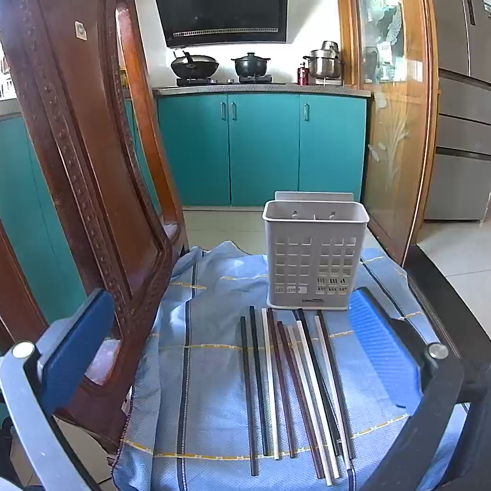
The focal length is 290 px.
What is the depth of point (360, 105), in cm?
153.4
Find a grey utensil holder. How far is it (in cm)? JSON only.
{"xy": [315, 259], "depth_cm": 38.9}
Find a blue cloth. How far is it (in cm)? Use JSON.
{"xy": [195, 377], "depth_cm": 31.1}
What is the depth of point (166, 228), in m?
0.500
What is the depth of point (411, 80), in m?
1.018
